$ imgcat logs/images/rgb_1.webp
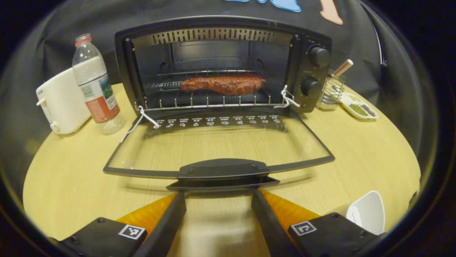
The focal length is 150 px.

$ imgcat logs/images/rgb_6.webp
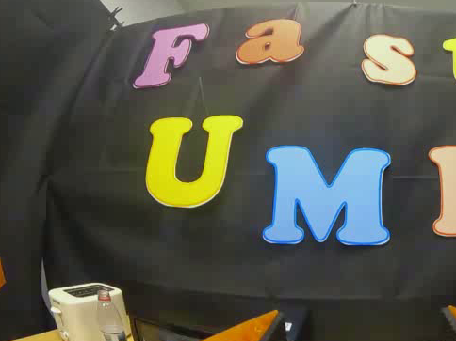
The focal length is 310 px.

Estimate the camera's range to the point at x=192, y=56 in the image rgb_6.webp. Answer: 109.1 centimeters
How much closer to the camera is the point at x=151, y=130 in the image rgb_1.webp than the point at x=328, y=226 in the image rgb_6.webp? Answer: 48.5 centimeters
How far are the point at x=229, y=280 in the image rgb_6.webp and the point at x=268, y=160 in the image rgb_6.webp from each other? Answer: 39.9 centimeters
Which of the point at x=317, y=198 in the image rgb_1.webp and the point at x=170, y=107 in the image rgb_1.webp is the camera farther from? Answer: the point at x=170, y=107 in the image rgb_1.webp
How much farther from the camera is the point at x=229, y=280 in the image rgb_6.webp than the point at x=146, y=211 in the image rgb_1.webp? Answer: 71.5 centimeters
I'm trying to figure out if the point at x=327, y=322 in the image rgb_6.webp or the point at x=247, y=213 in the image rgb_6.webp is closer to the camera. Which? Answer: the point at x=327, y=322 in the image rgb_6.webp
